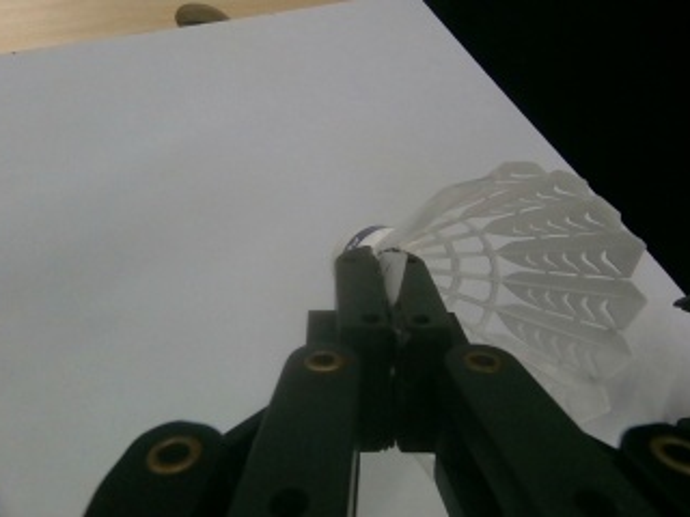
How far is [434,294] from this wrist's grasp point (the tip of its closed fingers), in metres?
0.024

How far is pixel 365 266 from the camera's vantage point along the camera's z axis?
113 millimetres

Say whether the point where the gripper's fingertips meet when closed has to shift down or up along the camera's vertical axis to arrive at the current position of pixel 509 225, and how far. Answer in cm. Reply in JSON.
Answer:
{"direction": "up", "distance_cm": 1.9}

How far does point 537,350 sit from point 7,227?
247 millimetres

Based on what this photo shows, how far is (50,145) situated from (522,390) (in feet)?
0.909

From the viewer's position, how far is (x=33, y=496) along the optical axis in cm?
18.7

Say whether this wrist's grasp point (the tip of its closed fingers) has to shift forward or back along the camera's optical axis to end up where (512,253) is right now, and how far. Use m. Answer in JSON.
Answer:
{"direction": "forward", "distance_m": 0.050}

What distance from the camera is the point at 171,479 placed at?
52 mm

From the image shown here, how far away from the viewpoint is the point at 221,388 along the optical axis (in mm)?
237

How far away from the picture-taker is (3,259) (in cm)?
21.9

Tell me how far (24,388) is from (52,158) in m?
0.124

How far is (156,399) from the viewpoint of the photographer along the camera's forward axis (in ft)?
0.729

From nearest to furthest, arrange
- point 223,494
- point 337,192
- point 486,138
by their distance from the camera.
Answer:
point 223,494, point 337,192, point 486,138

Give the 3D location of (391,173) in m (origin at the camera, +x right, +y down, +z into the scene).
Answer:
(0.035, -0.066, 0.362)

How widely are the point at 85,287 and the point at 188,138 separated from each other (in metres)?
0.116

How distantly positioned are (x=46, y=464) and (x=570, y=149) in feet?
2.369

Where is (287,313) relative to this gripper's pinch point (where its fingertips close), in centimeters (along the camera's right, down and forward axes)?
(-4.0, 2.5, 15.9)

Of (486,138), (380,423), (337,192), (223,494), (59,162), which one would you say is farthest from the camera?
(486,138)

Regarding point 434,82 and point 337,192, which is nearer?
point 337,192

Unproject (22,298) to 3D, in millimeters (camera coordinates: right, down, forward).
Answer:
(-153, 19, 215)

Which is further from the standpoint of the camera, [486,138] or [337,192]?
[486,138]

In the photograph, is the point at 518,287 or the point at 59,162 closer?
the point at 518,287

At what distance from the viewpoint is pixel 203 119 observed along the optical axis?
1.005ft

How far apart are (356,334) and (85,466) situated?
182 mm

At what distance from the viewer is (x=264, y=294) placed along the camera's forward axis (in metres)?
0.271

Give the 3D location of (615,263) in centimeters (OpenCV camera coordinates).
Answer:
(8.4, 0.2, 14.7)

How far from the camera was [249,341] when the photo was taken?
0.837ft
